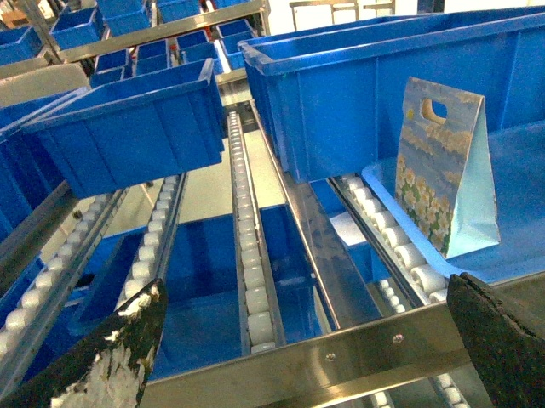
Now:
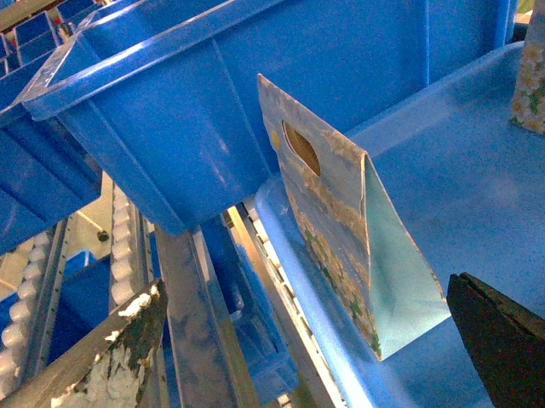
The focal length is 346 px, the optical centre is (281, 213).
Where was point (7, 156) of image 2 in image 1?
[182, 113]
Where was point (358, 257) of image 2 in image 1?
[456, 169]
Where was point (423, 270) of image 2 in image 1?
[490, 190]
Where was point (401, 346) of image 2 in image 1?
[461, 253]
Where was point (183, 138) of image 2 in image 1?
[334, 114]
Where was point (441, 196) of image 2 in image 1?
[498, 194]
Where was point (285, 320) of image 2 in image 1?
[372, 245]
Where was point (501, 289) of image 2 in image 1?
[533, 240]
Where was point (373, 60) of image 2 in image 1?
hidden
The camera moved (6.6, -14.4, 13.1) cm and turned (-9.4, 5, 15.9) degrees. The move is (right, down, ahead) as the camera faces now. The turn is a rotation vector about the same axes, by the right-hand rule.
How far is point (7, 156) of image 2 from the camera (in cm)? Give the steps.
Same point in image 1: (182, 113)
Lens distortion: small
Corrected for the turn = (182, 113) rotated by (9.4, -5, -15.9) degrees = (107, 83)
Shift in x = 107 − 7 = 100 px
Pixels from centre = 107 − 281 = -174 px
Depth = (focal length × move right − pixels from centre × move ahead) ÷ shift = (346 × 6.6 − (-174) × 13.1) ÷ 100 = (2283.6 − (-2279.4)) ÷ 100 = 4563 ÷ 100 = 45.6 cm
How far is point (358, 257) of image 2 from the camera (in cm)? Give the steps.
Same point in image 1: (456, 169)
Lens distortion: small
Corrected for the turn = (456, 169) rotated by (9.4, -5, -15.9) degrees = (400, 70)
Shift in y = 70 − 257 = -187 px
Pixels from centre = 70 − 213 = -143 px
Depth = (focal length × move down − pixels from centre × move ahead) ÷ shift = (346 × (-14.4) − (-143) × 13.1) ÷ (-187) = (-4982.4 − (-1873.3)) ÷ (-187) = -3109.1 ÷ (-187) = 16.6 cm
